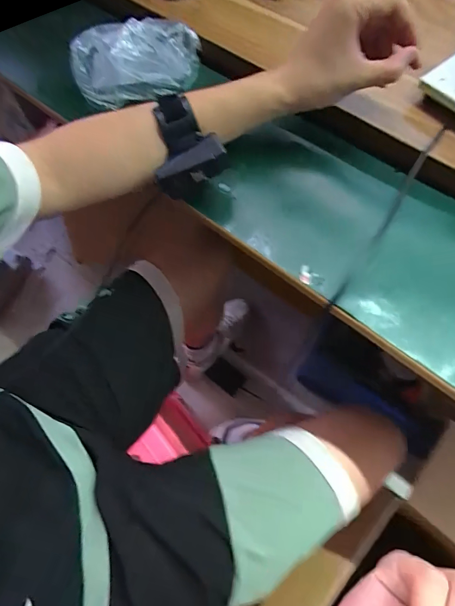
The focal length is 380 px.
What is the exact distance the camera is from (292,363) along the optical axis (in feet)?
3.38

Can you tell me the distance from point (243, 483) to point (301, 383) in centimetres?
60.2

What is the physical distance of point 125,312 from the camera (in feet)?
1.66

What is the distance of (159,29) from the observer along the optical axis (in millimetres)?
395

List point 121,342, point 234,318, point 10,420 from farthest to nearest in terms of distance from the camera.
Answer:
point 234,318, point 121,342, point 10,420

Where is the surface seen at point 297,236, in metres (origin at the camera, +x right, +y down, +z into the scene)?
(0.081, -0.076, 0.431)

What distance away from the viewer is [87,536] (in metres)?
0.40

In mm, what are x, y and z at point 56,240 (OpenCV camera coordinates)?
(-517, -191, 1140)

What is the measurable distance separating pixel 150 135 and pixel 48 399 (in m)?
0.32

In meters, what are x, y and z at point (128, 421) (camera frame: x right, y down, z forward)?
(-0.126, 0.150, 0.476)

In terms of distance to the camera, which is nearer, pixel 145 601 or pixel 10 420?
pixel 145 601

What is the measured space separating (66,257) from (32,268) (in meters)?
0.10

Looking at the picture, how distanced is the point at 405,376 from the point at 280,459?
0.57 meters

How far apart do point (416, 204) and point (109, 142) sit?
30.7cm

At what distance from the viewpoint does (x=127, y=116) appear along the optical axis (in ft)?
1.19

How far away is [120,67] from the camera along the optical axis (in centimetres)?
40.3

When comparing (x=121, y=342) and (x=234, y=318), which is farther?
(x=234, y=318)

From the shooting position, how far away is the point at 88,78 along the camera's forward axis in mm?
413

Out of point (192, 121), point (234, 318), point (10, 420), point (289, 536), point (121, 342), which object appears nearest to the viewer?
point (192, 121)

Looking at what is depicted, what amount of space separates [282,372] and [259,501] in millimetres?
625

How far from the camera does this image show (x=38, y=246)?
1148mm

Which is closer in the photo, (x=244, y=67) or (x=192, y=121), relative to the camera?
(x=192, y=121)

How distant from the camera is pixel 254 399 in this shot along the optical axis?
1.02m
